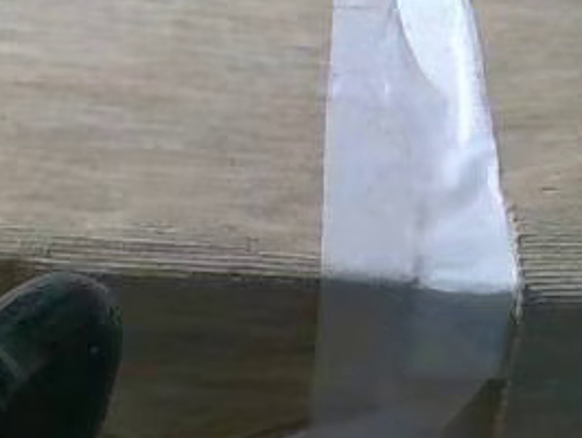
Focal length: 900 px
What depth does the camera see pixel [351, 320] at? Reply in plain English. In camera coordinates, pixel [351, 320] has a depth of 20.9 centimeters.
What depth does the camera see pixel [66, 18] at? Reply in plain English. In camera coordinates, pixel [66, 18] has a depth of 26.8 centimeters.
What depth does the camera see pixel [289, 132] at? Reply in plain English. In camera coordinates, pixel [289, 132] has a depth of 23.4 centimeters.
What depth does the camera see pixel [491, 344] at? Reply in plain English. In camera coordinates, pixel [491, 344] has a depth of 21.3 centimeters.
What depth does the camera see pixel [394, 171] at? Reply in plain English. In camera coordinates, pixel [394, 171] has a depth of 22.5 centimeters.
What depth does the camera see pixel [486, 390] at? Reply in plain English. In camera coordinates, pixel [486, 390] has a depth of 23.3 centimeters.
